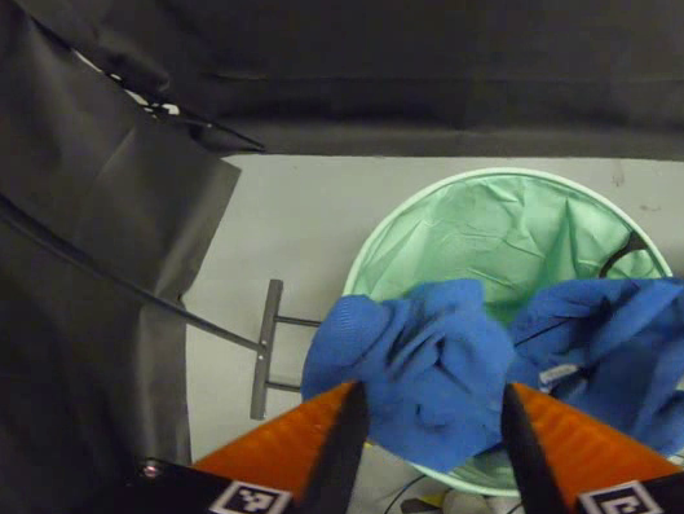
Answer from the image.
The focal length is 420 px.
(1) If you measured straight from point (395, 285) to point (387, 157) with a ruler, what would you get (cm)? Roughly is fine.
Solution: Around 54cm, point to point.
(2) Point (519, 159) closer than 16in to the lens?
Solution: No.
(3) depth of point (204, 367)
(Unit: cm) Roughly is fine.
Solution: Around 77cm.
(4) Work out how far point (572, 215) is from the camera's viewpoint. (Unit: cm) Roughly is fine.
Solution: About 45cm.
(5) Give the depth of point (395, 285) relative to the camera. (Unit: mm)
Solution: It's 499mm away.
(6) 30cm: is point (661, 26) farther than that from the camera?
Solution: Yes.
